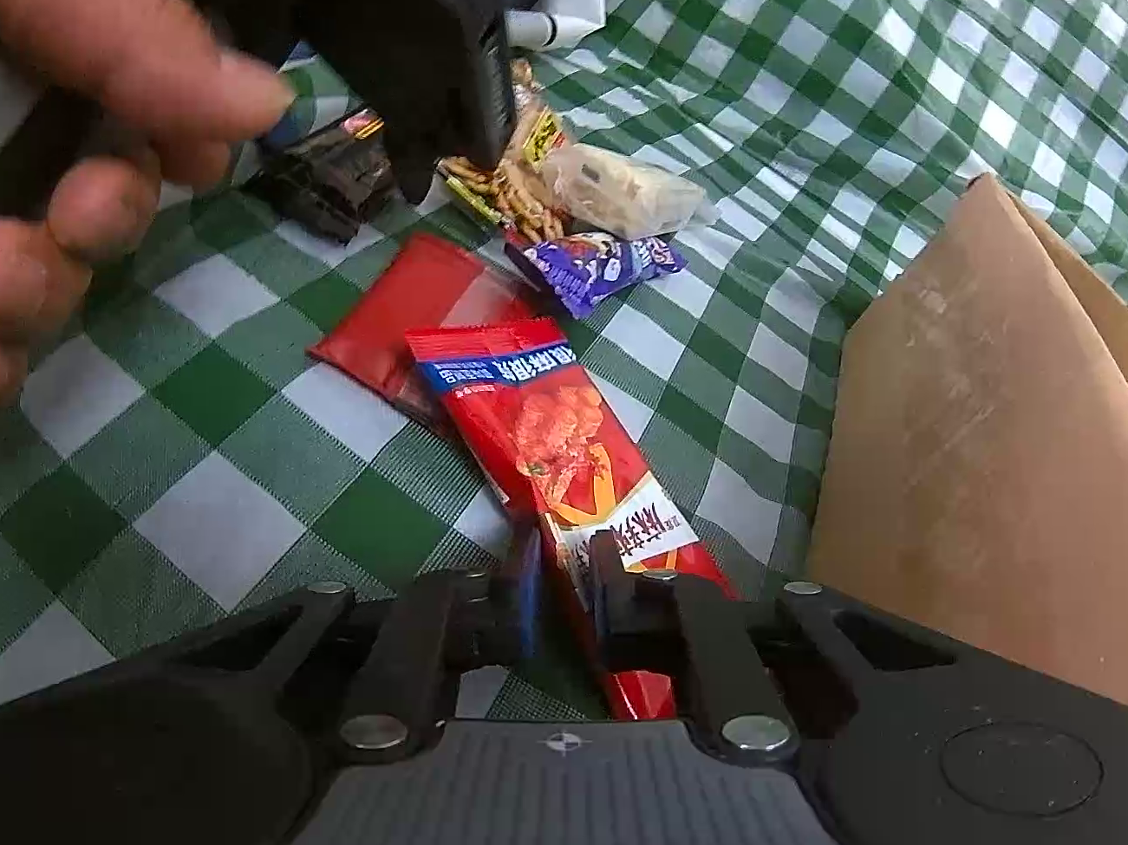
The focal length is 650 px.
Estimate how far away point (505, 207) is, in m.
0.256
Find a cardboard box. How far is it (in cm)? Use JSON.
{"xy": [1031, 489], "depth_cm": 11.8}
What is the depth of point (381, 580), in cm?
15.1
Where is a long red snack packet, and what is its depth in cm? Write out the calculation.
Location: (516, 391)
Edges: (503, 501), (622, 429)
Apparent size = √((622 − 503)² + (501 − 429)²) = 139 px
True size ≈ 3.7 cm
Depth = focal length × true size ÷ apparent size = 650 × 3.7 ÷ 139 = 17.3 cm
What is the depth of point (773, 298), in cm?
35.0
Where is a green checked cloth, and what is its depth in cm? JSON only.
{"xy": [853, 15], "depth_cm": 42.4}
